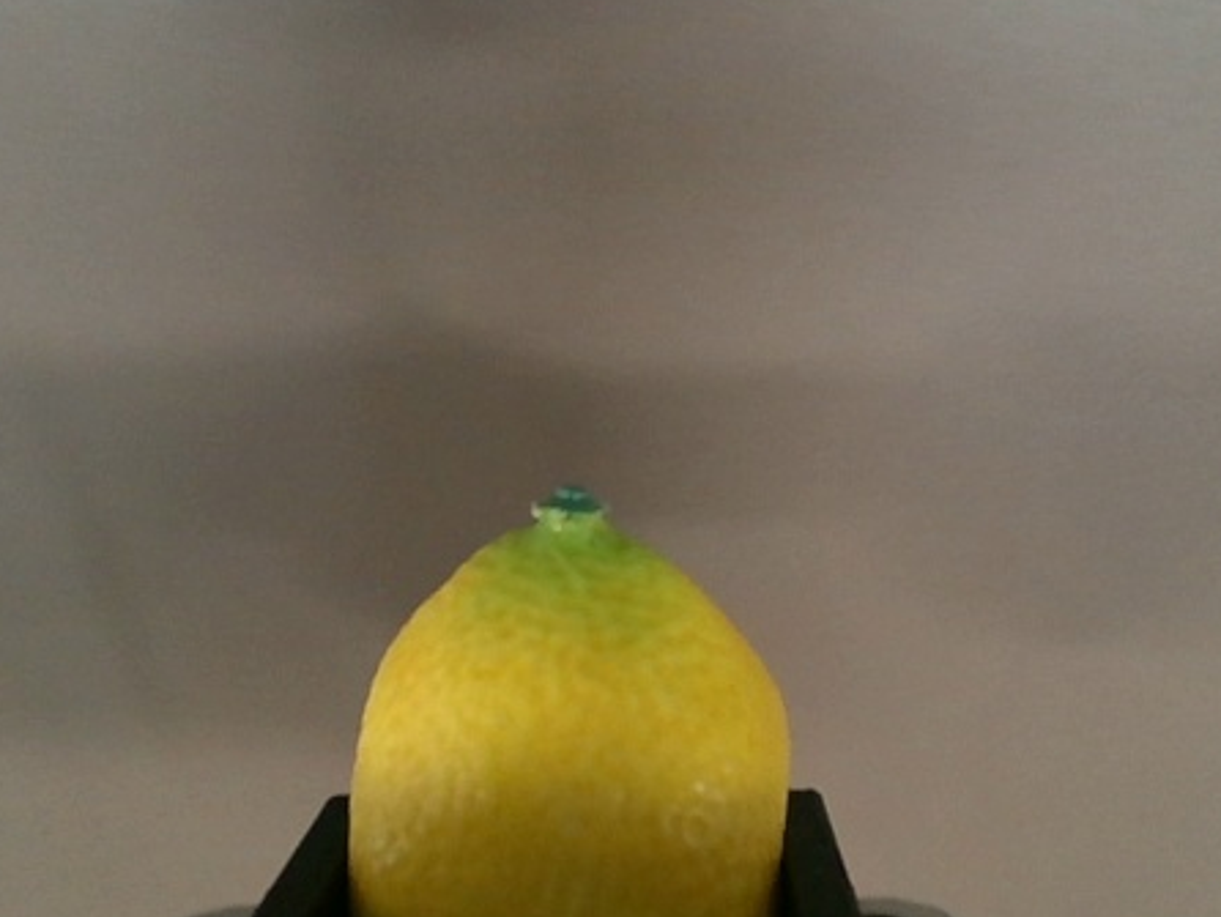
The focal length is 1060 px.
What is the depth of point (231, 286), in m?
0.249
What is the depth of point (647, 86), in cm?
21.7
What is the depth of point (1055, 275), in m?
0.226
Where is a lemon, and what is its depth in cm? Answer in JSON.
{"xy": [573, 765], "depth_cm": 12.6}
